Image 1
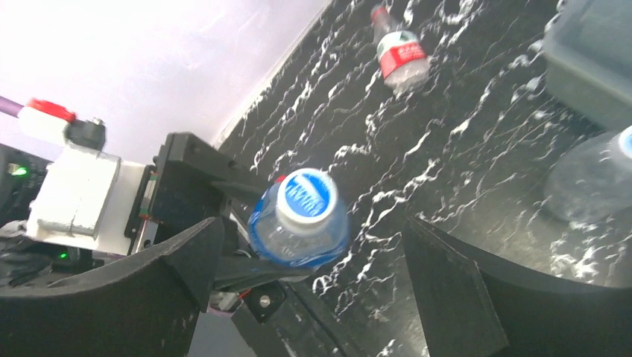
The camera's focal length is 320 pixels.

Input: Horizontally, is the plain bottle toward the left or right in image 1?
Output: Right
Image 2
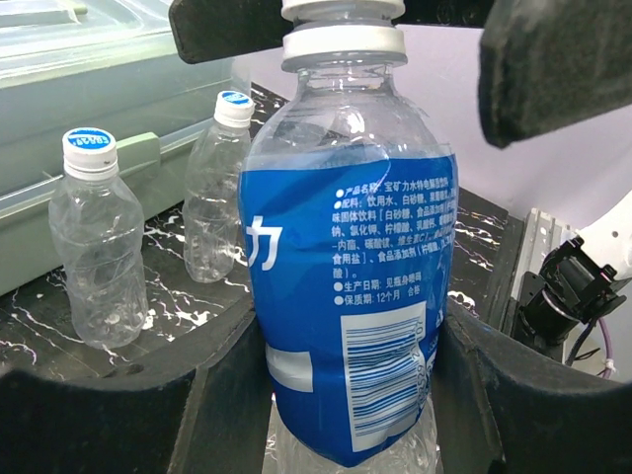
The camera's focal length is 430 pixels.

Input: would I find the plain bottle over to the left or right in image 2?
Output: Left
